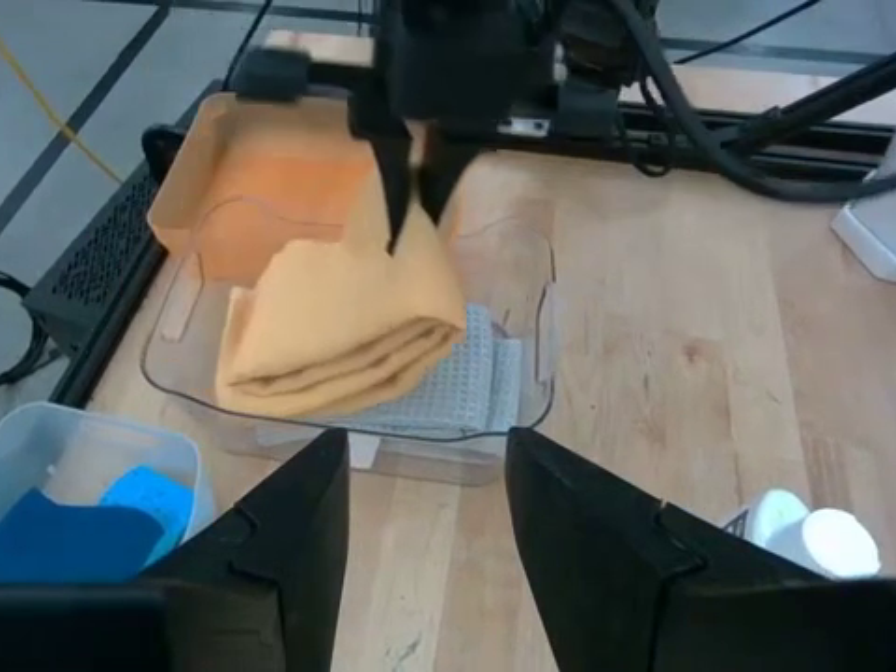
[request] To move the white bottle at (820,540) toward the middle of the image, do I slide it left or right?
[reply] Left.
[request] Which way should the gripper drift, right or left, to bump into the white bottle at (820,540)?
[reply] Right.
